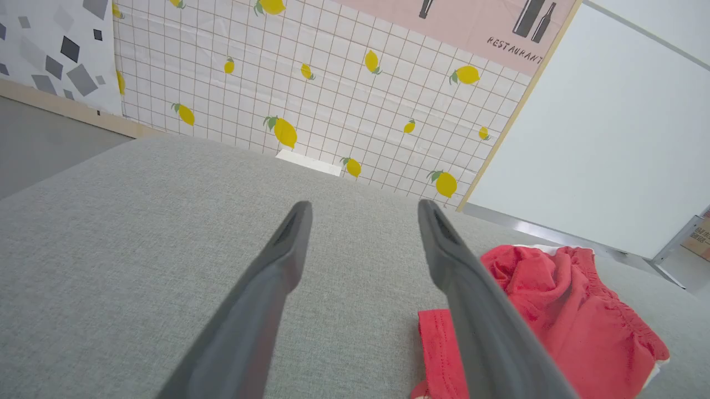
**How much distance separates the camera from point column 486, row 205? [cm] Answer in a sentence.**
From where the picture was taken, point column 486, row 205 is about 120.7 cm away.

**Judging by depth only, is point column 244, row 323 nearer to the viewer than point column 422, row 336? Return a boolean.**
True

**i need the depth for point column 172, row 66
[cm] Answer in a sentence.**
Point column 172, row 66 lies at roughly 82.5 cm from the camera.

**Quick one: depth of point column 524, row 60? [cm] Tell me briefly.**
Point column 524, row 60 is at a depth of 75.9 cm.

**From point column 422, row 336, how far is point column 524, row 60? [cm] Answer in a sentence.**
A straight line from point column 422, row 336 to point column 524, row 60 would be 85.4 cm long.

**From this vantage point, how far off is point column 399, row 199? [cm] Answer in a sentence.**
The z-distance from the camera to point column 399, row 199 is 43.7 cm.

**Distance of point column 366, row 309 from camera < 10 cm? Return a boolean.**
False

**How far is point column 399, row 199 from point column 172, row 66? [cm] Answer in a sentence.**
The direct distance between point column 399, row 199 and point column 172, row 66 works out to 84.1 cm.

